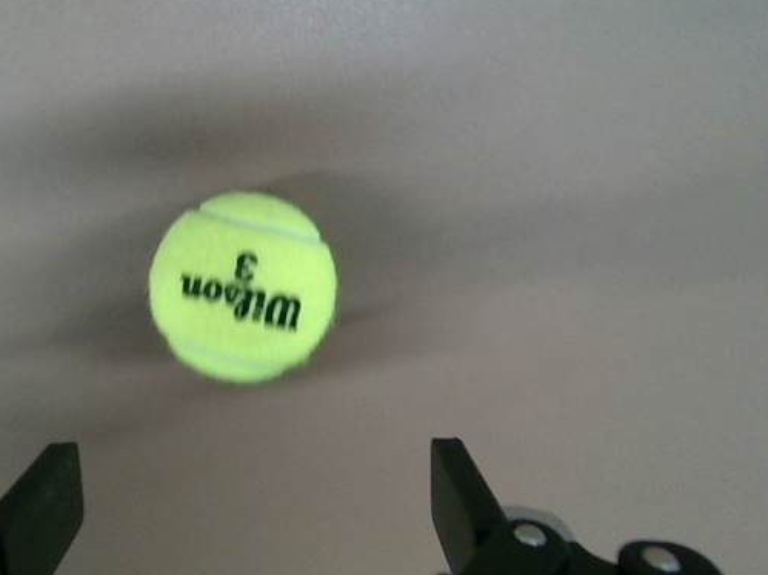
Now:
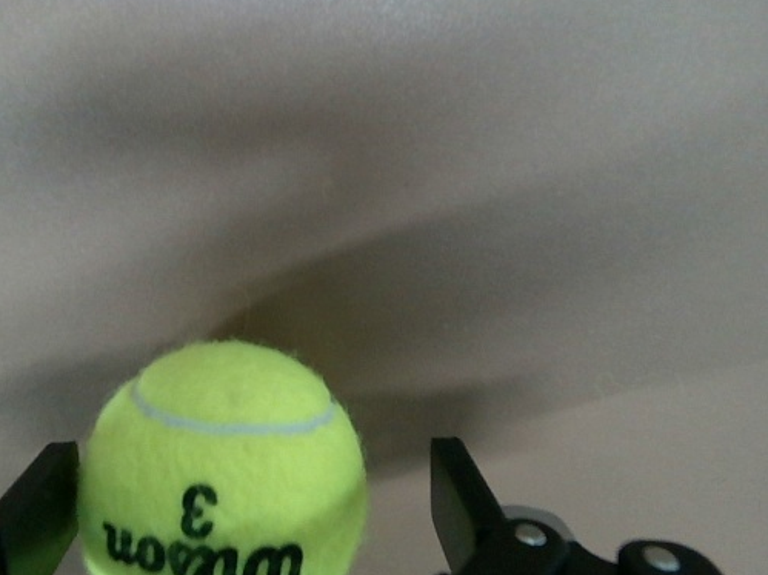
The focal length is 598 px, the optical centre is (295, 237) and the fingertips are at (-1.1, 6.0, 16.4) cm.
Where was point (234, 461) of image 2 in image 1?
[268, 245]
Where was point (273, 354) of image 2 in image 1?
[287, 204]
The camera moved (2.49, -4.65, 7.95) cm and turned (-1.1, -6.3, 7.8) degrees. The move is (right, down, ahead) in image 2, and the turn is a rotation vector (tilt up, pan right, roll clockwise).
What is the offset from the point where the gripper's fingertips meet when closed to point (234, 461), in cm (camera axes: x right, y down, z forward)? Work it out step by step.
Match in image 1: (268, 245)
Lens distortion: small
Corrected for the turn = (268, 245) rotated by (1.1, 6.3, -7.8) degrees = (334, 233)
Parallax in y = 233 - 461 = -228 px
Pixels from centre = 233 - 237 = -4 px
Depth = (focal length * move down - pixels from centre * move ahead) / parallax = (598 * (-4.65) - (-4) * 7.95) / (-228) = (-2780.7 - (-31.8)) / (-228) = -2748.9 / (-228) = 12.1 cm
Right of the camera = (x - centre x) * depth / focal length = (234 - 295) * 12.1 / 598 = -1.2 cm
Down from the camera = (y - centre y) * depth / focal length = (461 - 237) * 12.1 / 598 = 4.5 cm
Offset = (right, down, depth) - fingertips = (-1.2, 4.5, 12.1) - (-1.1, 6.0, 16.4) = (-0.1, -1.5, -4.3) cm
Between the fingers? no
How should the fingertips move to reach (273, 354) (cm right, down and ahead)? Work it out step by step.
Match in image 1: (287, 204)
Lens distortion: small
Corrected for the turn = (287, 204) rotated by (1.1, 6.3, -7.8) degrees = (348, 189)
Parallax in y = 189 - 354 = -165 px
Pixels from centre = 189 - 237 = -48 px
Depth = (focal length * move down - pixels from centre * move ahead) / parallax = (598 * (-4.65) - (-48) * 7.95) / (-165) = (-2780.7 - (-381.6)) / (-165) = -2399.1 / (-165) = 14.5 cm
Right of the camera = (x - centre x) * depth / focal length = (273 - 295) * 14.5 / 598 = -0.5 cm
Down from the camera = (y - centre y) * depth / focal length = (354 - 237) * 14.5 / 598 = 2.8 cm
Offset = (right, down, depth) - fingertips = (-0.5, 2.8, 14.5) - (-1.1, 6.0, 16.4) = (0.6, -3.2, -1.9) cm
Between the fingers? no
